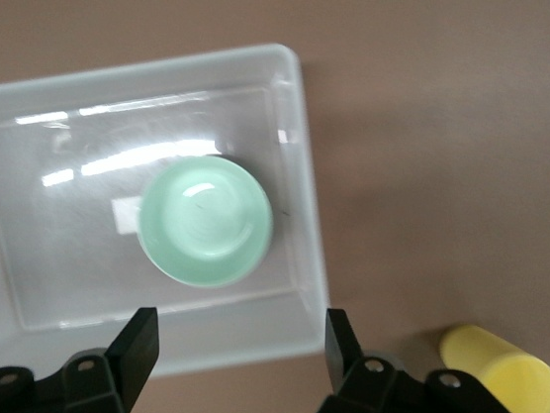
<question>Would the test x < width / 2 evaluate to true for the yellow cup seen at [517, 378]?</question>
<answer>no</answer>
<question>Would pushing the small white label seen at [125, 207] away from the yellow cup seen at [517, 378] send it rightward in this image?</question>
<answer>no</answer>
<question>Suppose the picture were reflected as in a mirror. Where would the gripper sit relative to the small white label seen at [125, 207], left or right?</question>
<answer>left</answer>
